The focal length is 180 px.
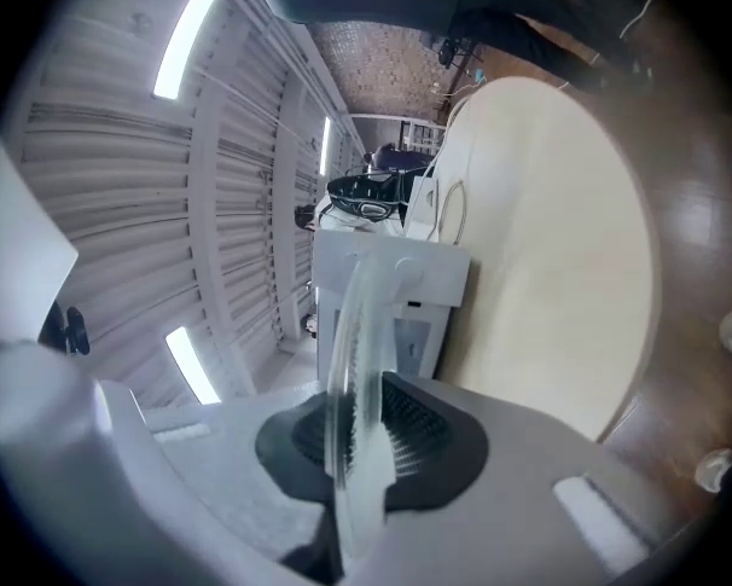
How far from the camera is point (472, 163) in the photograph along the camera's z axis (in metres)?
0.25

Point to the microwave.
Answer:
(395, 284)

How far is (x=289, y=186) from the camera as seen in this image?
8.241 feet

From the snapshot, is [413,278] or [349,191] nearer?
[413,278]

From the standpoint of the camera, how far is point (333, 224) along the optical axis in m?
1.07

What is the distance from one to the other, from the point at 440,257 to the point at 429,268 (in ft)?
0.06

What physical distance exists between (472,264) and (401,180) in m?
0.81

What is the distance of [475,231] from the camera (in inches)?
9.06

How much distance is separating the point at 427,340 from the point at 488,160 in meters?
0.28

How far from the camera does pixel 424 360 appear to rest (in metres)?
0.25

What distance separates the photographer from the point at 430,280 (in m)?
0.22

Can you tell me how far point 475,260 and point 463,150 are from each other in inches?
10.79

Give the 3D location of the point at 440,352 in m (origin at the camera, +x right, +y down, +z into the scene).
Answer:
(0.106, 0.086, 0.244)

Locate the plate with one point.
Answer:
[348,369]

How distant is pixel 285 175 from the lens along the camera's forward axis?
244.3 cm

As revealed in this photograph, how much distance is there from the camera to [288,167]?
2387 millimetres

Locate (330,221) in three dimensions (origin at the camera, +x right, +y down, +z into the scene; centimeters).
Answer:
(-22.2, -43.9, 106.9)

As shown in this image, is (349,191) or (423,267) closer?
(423,267)
